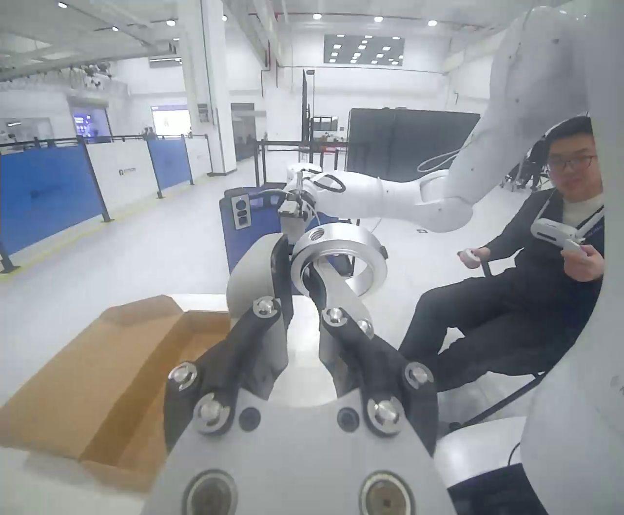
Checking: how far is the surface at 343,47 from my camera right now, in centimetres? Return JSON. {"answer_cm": 600.0}
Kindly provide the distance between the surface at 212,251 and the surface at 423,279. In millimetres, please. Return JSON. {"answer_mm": 2097}
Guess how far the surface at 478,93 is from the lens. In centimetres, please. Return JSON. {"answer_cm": 578.4}
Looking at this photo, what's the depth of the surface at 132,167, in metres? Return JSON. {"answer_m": 3.585}
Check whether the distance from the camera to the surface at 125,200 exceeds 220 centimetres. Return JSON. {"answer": true}
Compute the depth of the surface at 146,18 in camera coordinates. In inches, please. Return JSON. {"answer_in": 170.3}
